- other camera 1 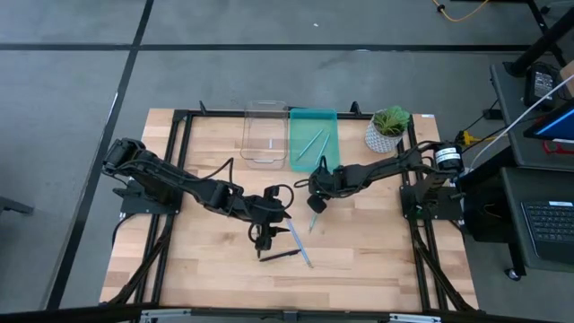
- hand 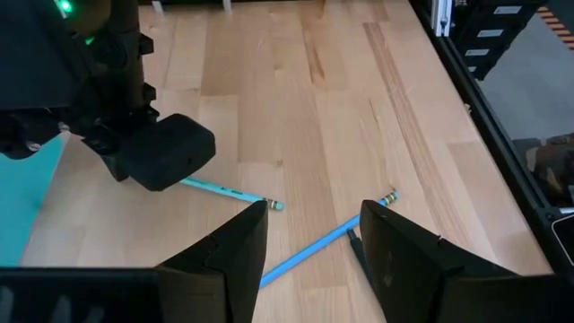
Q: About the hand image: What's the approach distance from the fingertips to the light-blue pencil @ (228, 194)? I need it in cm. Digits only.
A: 16.5
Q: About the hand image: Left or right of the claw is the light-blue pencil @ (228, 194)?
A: left
